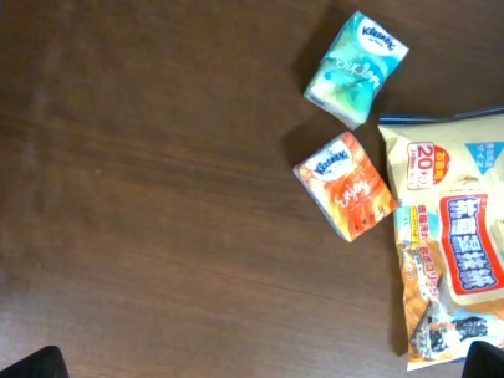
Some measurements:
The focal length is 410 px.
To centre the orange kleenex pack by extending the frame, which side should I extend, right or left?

right

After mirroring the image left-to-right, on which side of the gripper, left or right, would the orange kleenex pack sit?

left

